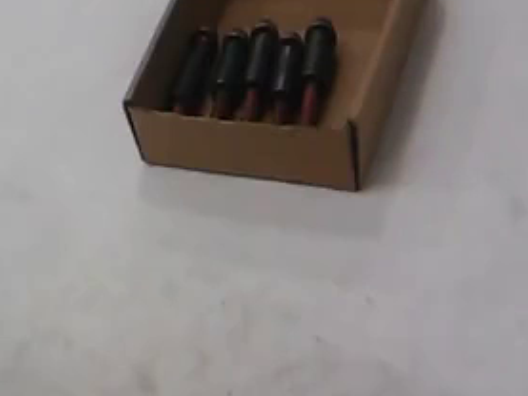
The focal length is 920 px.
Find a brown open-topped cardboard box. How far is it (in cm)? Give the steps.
Position in the image: (235, 141)
Endpoints: (160, 19), (408, 52)
Apparent size = sqrt((408 - 160)^2 + (52 - 19)^2) = 250 px
Actual size ≈ 13.9 cm
Distance from the camera = focal length * actual size / apparent size = 920 * 13.9 / 250 = 51.2 cm
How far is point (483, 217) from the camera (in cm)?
42.0
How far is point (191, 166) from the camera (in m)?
0.494
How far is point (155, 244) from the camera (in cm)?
46.8
